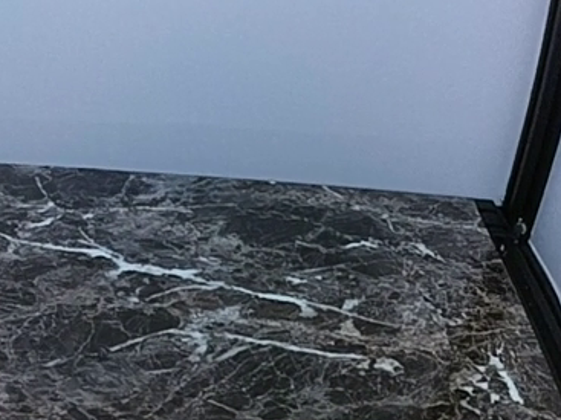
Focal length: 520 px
At what distance from the camera does the spot at pixel [173, 309] appear? It's roughly 32.0 cm from the lens.
Please compute the straight-line distance between the spot at pixel [208, 31] and the spot at pixel [303, 180]. It comes to 17.0 cm.
Is the spot at pixel [45, 145] nearer the camera than the spot at pixel [161, 245], or is it the reverse? The spot at pixel [161, 245] sits closer.
